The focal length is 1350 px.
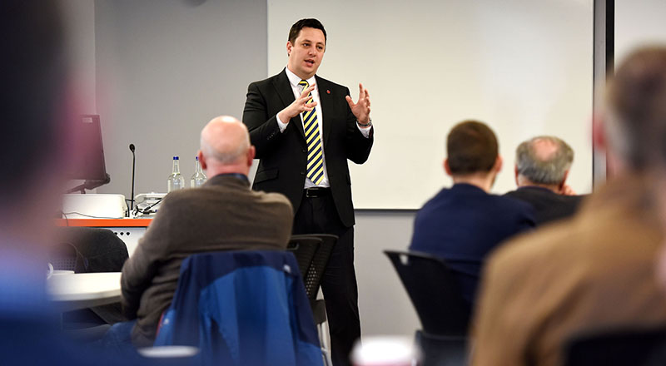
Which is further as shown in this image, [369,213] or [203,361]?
[369,213]

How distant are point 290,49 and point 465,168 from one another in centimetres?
328

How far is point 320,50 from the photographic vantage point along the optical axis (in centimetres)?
739

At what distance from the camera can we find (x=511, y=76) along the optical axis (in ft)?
32.3

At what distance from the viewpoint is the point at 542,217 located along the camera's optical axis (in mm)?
4816

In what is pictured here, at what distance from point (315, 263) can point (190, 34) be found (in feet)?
18.1

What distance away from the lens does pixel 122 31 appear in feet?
36.0

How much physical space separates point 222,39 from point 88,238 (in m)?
4.23

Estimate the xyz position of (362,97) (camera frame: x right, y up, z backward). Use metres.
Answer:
(0.15, 0.43, -6.86)

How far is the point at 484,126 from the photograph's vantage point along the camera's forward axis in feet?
14.9

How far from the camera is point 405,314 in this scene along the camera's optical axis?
9.96 meters

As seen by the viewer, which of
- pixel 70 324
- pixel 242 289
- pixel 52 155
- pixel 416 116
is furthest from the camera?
pixel 416 116

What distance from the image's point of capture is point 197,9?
10836mm

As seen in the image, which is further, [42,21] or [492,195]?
[492,195]

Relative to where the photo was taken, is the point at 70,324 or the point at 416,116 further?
the point at 416,116

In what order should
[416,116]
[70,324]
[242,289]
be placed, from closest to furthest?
1. [242,289]
2. [70,324]
3. [416,116]

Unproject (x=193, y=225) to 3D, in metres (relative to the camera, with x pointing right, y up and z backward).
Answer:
(-0.44, -0.13, -4.25)

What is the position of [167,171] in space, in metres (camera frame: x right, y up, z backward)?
(-1.32, 0.09, -10.80)

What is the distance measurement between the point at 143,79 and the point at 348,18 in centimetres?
193

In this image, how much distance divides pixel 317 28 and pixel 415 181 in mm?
2661

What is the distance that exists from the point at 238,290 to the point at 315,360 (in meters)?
0.48

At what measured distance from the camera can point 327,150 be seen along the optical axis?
23.8ft

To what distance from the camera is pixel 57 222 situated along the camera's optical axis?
925 millimetres
